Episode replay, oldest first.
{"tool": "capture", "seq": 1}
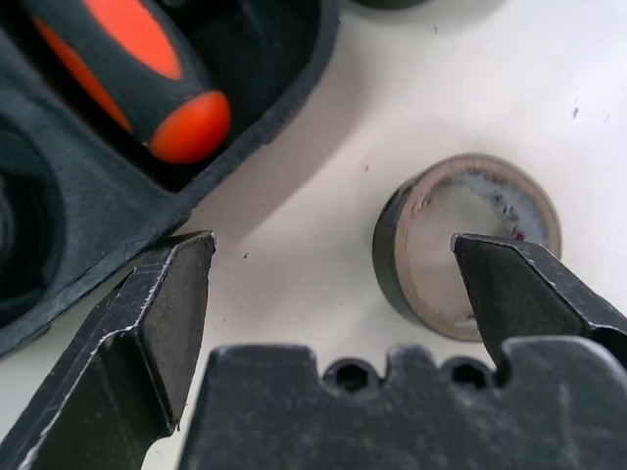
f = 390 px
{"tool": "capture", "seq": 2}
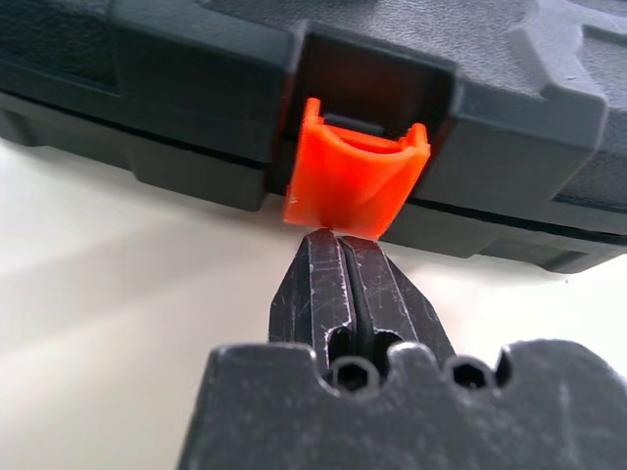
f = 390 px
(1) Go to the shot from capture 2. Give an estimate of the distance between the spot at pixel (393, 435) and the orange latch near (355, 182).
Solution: ~2.0 inches
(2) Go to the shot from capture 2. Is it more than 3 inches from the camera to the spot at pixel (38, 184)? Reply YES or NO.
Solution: YES
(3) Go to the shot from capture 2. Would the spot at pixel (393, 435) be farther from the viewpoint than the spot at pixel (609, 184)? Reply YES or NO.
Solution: NO
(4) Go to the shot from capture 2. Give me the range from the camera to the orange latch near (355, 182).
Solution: ~3.2 inches
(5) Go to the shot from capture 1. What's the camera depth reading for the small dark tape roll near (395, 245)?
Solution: ~4.0 inches
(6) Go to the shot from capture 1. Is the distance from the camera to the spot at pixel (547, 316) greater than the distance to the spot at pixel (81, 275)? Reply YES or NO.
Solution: NO
